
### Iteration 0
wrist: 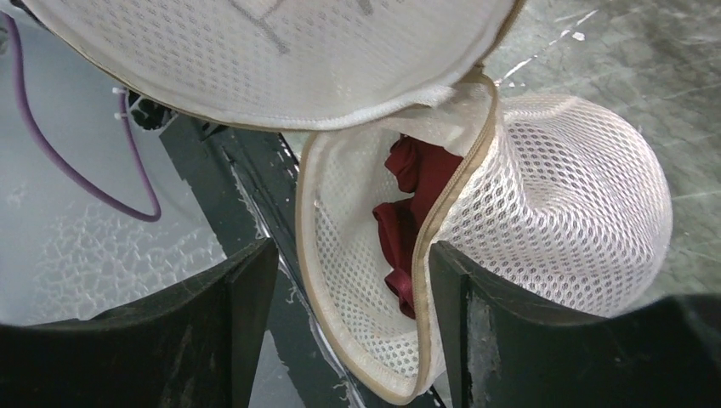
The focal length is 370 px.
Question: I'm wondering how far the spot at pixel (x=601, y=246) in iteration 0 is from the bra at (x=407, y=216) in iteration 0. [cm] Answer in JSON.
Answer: {"value_cm": 12.1}

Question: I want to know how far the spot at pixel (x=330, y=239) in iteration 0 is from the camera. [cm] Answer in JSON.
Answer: {"value_cm": 25.6}


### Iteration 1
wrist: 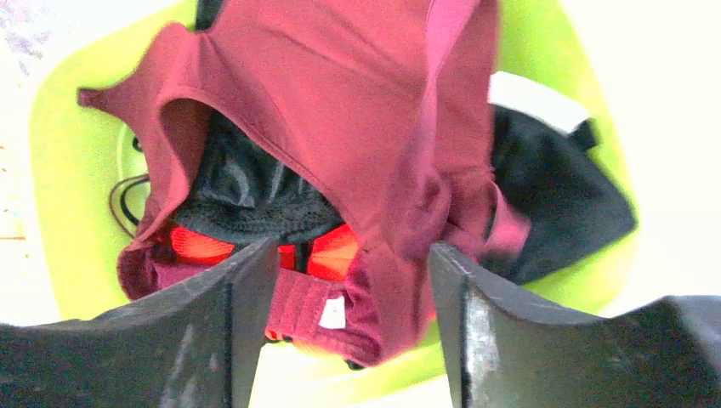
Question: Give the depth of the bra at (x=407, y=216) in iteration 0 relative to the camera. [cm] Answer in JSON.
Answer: {"value_cm": 26.3}


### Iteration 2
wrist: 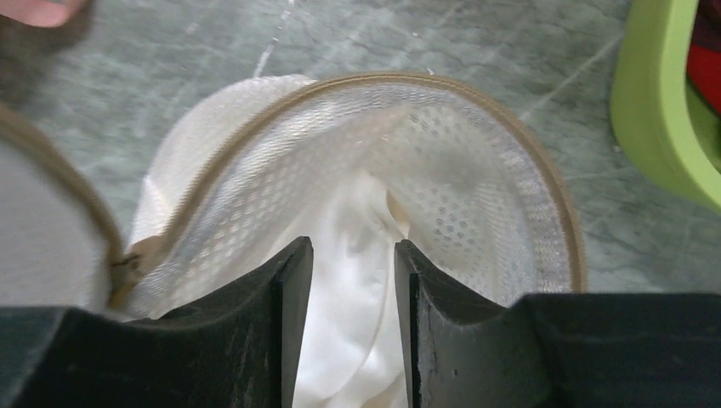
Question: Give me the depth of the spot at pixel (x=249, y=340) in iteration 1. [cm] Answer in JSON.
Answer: {"value_cm": 11.5}

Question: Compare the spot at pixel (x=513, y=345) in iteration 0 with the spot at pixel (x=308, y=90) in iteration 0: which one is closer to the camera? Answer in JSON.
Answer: {"value": "spot at pixel (x=513, y=345) in iteration 0"}

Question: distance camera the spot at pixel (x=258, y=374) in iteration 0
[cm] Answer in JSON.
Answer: {"value_cm": 35.8}

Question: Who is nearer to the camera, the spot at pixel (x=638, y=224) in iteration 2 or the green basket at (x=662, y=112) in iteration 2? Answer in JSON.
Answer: {"value": "green basket at (x=662, y=112) in iteration 2"}

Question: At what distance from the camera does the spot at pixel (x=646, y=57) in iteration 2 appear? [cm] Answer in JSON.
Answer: {"value_cm": 15.7}

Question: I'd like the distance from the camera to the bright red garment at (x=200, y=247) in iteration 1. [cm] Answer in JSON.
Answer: {"value_cm": 25.2}

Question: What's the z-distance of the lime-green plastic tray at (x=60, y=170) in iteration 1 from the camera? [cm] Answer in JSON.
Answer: {"value_cm": 25.2}

